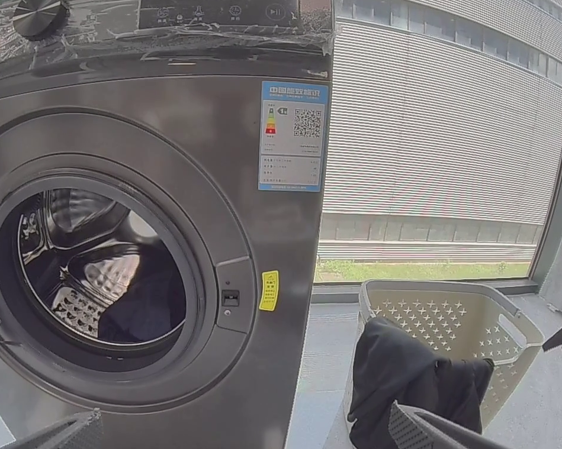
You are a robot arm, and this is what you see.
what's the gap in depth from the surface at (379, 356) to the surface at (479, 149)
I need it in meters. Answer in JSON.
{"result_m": 0.742}
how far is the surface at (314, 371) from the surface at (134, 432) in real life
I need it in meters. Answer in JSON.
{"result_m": 0.567}
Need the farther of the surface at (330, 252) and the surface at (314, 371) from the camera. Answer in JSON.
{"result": "surface at (330, 252)"}
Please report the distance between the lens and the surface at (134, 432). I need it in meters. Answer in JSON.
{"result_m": 0.419}
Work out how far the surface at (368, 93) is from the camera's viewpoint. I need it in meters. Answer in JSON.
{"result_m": 1.076}
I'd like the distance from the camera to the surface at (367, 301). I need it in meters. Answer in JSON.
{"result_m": 0.603}
